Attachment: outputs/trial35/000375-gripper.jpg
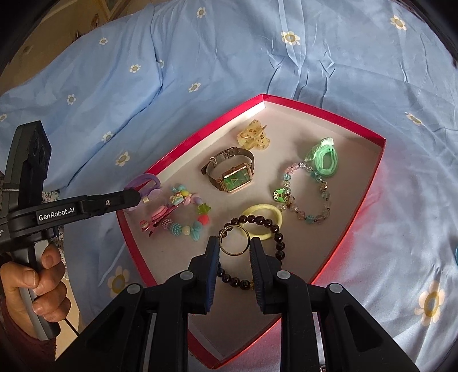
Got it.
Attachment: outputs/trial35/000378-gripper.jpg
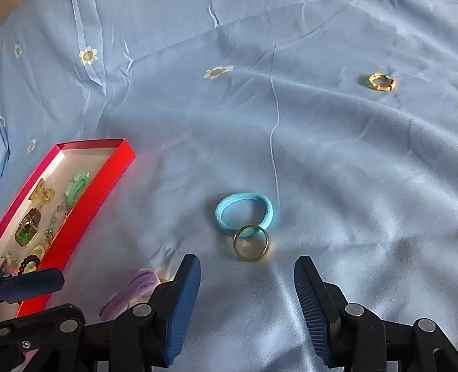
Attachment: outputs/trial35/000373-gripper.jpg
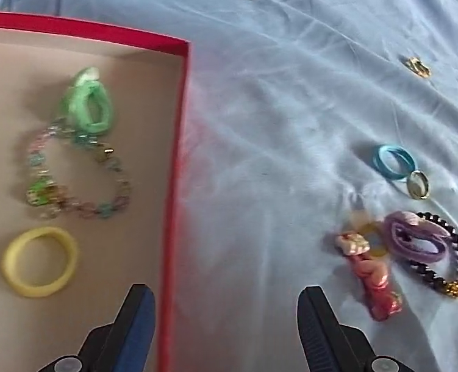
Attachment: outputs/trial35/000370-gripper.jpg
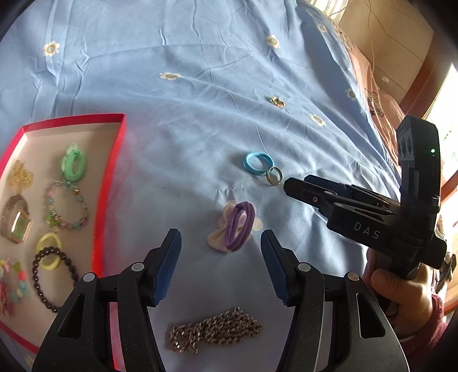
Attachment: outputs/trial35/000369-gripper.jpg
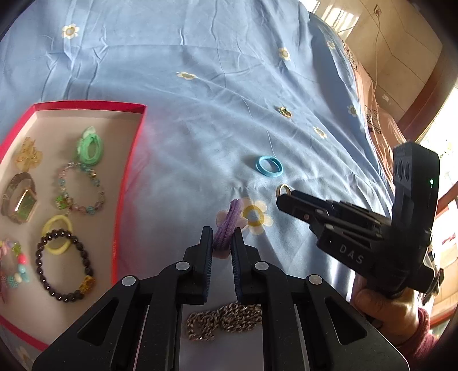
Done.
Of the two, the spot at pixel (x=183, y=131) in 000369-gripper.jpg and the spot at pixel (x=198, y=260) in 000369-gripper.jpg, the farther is the spot at pixel (x=183, y=131) in 000369-gripper.jpg.
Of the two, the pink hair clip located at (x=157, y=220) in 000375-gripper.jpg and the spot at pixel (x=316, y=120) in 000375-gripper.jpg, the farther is the spot at pixel (x=316, y=120) in 000375-gripper.jpg.
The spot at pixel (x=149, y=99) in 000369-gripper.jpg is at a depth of 23 cm.
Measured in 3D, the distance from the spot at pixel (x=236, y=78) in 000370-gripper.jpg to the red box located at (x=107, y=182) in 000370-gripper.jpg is 34 cm.
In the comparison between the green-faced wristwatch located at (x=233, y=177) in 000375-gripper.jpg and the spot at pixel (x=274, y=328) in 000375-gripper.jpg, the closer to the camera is the spot at pixel (x=274, y=328) in 000375-gripper.jpg.
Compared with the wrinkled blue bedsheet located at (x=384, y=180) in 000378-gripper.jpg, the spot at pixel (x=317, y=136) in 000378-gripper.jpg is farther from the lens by 5 cm.
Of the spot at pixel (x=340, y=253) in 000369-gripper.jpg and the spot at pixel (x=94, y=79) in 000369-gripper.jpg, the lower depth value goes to the spot at pixel (x=340, y=253) in 000369-gripper.jpg.
